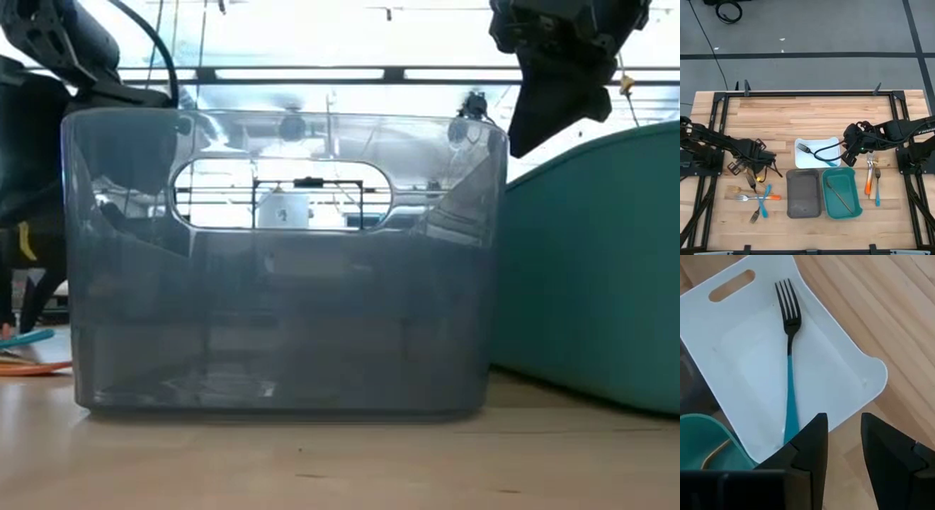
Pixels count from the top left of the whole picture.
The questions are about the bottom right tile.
pointing line of jaws within 0.05 m of the blue-handled fork at [788, 364]
(Y/N)
N
The white tray at [867, 373], left or right of the fingertips, and how much? Use a full sentence.
Measured left/right from the fingertips, the white tray at [867, 373] sits 0.035 m right.
How much further along its pointing direction must the tool tip go to reach the level of the blue-handled fork at [788, 364]? Use a full sentence.
Along the tool axis, the blue-handled fork at [788, 364] sits beyond the tool tip by 0.183 m.
How far forward of the tool tip is the white tray at [867, 373], along the tool axis? Use a full sentence.
Measured along the approach axis, the fingertips are short of the white tray at [867, 373] by 0.153 m.
